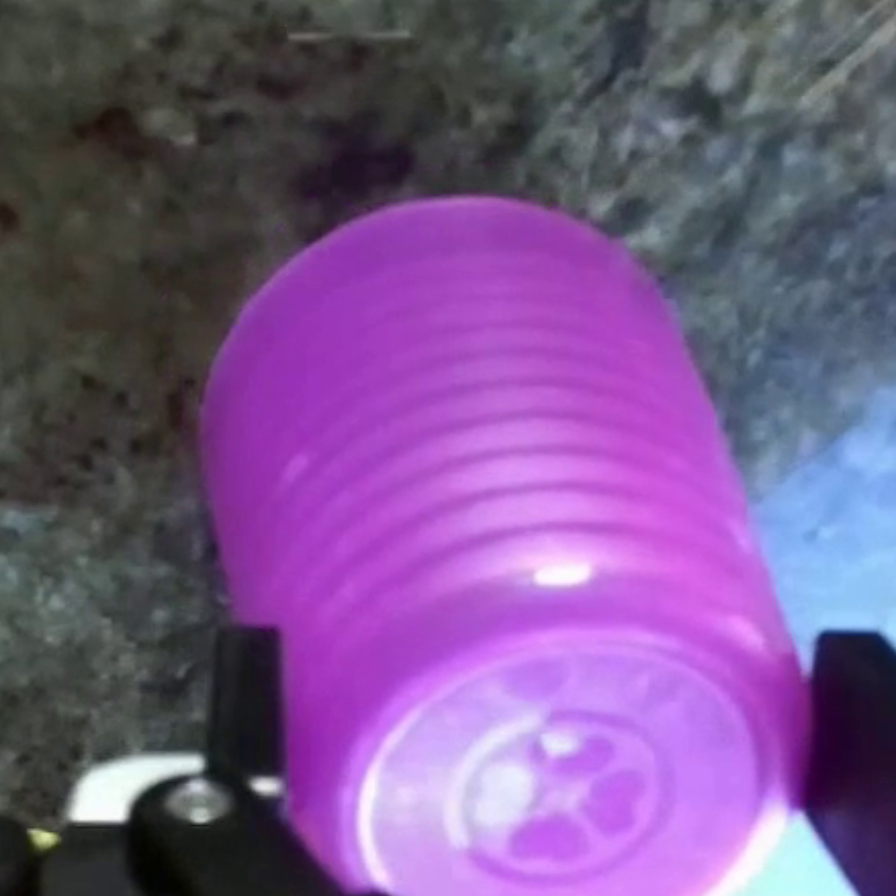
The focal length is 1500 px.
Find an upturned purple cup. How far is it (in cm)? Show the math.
Position in the image: (489, 434)
Endpoints: (283, 651), (749, 511)
Apparent span = √((749 - 283)² + (651 - 511)²) = 487 px
True span ≈ 5.5 cm
Distance = focal length · true span / apparent span = 1500 · 5.5 / 487 = 16.9 cm
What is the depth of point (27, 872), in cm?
11.6
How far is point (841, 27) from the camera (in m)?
0.202
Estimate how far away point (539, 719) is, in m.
0.150
